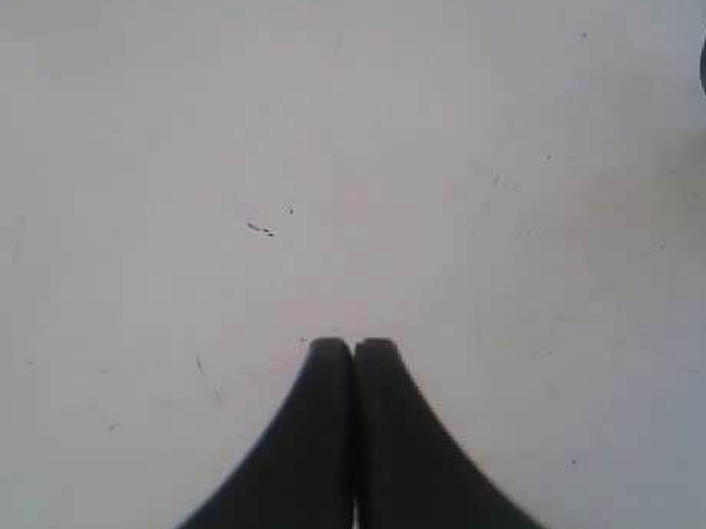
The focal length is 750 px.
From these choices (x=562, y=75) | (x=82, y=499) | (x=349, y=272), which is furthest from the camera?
(x=562, y=75)

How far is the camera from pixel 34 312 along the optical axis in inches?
11.25

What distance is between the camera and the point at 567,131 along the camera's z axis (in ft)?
1.179

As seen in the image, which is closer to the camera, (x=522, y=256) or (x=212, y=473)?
(x=212, y=473)

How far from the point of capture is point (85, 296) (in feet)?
0.954

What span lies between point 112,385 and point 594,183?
0.704ft

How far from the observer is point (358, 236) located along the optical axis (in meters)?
0.311

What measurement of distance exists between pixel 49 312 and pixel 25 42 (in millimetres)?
217

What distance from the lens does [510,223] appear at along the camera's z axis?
315 millimetres

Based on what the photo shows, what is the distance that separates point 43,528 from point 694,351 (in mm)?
217

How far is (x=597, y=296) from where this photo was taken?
0.942 ft

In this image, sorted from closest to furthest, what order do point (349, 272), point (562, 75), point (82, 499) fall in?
point (82, 499)
point (349, 272)
point (562, 75)

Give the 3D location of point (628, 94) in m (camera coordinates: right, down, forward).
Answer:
(0.139, -0.086, 0.380)

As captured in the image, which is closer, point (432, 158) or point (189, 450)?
point (189, 450)

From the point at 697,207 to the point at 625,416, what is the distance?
0.115m

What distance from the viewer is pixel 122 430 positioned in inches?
9.87

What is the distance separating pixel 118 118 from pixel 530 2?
25.4 centimetres

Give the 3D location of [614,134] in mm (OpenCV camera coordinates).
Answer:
(124, -62, 357)

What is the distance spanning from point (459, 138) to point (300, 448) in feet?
0.946

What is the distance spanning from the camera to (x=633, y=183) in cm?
33.2

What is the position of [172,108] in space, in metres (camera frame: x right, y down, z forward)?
(-0.092, -0.080, 0.379)

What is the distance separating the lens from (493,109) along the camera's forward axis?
14.66 inches

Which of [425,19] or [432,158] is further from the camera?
[425,19]
